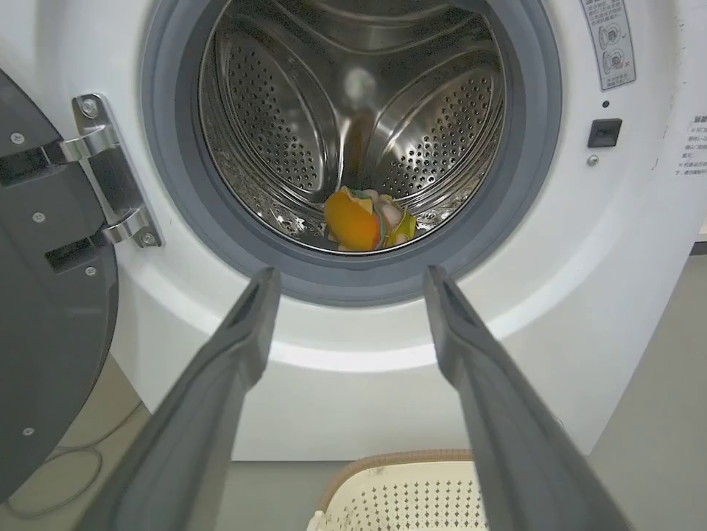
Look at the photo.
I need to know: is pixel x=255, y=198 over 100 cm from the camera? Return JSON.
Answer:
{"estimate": false}
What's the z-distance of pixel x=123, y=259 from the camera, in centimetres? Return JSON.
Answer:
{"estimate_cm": 36.1}
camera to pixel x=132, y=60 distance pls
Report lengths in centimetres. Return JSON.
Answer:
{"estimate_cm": 27.2}
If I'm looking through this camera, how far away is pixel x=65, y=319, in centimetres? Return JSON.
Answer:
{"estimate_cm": 30.5}
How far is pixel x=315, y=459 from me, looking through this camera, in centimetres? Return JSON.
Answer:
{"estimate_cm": 54.8}
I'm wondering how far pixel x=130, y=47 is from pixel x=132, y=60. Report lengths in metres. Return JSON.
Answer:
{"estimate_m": 0.009}
